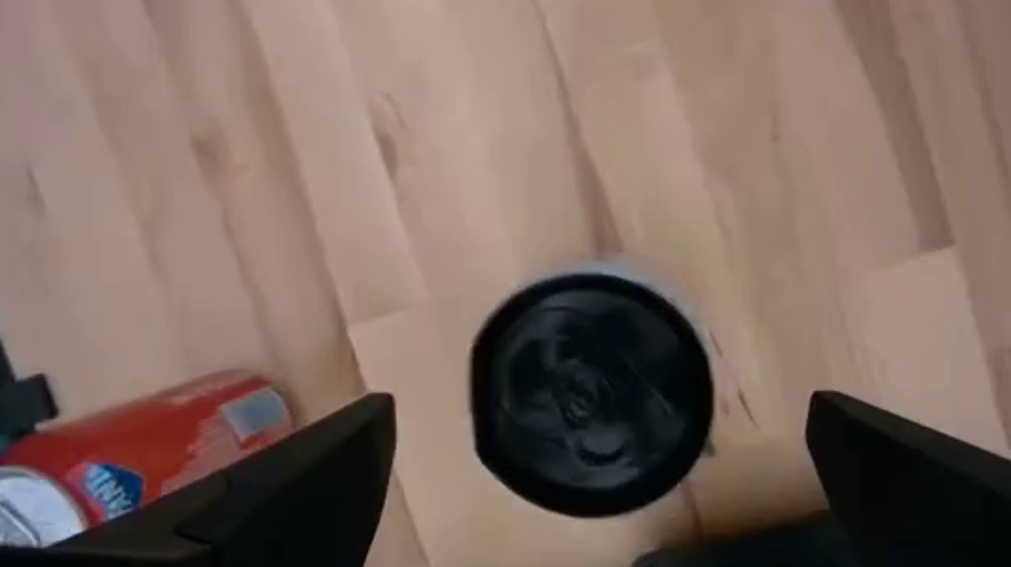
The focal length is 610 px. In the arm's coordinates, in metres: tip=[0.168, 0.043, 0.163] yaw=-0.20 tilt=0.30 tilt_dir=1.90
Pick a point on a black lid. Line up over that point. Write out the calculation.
Black lid: at (590, 378)
Spot straight below the gripper: (617, 385)
Gap right in the picture ≈ -0.006 m
Gap up in the picture ≈ 0.001 m
Picture right, in the arm's axes = (cos(yaw), sin(yaw)) = (cos(-0.20), sin(-0.20)) = (0.980, -0.199)
Picture up, in the arm's axes = (-sin(yaw), cos(yaw)) = (0.199, 0.980)
Move = gap right × picture right + gap up × picture up = -0.006 × (0.980, -0.199) + 0.001 × (0.199, 0.980) = (-0.006, 0.002) m
New position = tip + move = (0.168, 0.043) + (-0.006, 0.002) = (0.162, 0.045) m
Distance to move = √((-0.006)² + 0.002²) = 0.006 m
Lined up to begin with (within 0.02 m)? 0.006 < 0.02, so yes
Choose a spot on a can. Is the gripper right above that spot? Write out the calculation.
Can: at (135, 450)
Spot straight below the gripper: (617, 385)
Gap right in the picture ≈ -0.175 m
Gap up in the picture ≈ -0.044 m
Picture right, in the arm's axes = (cos(yaw), sin(yaw)) = (cos(-0.20), sin(-0.20)) = (0.980, -0.199)
Picture up, in the arm's axes = (-sin(yaw), cos(yaw)) = (0.199, 0.980)
Move = gap right × picture right + gap up × picture up = -0.175 × (0.980, -0.199) + (-0.044) × (0.199, 0.980) = (-0.180, -0.008) m
New position = tip + move = (0.168, 0.043) + (-0.180, -0.008) = (-0.012, 0.035) m
Distance to move = √((-0.180)² + (-0.008)²) = 0.180 m
Lined up (within 0.02 m)? 0.180 ≥ 0.02, so no
